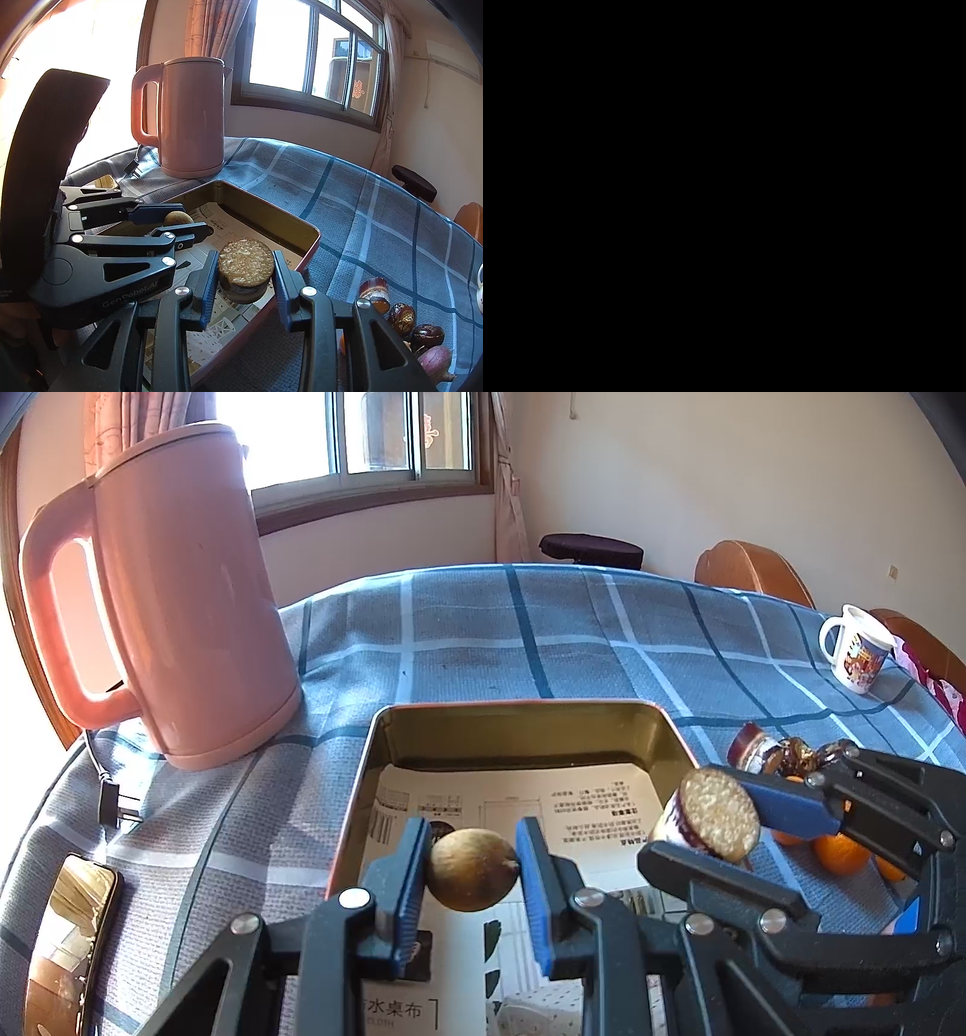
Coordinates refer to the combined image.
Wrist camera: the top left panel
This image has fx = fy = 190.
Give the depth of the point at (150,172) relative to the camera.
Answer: 34.4 cm
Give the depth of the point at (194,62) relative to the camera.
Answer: 22.6 cm
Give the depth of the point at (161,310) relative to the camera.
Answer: 6.2 cm
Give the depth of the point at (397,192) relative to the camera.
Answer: 26.1 cm
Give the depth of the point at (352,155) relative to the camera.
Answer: 164.7 cm
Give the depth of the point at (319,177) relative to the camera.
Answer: 31.7 cm
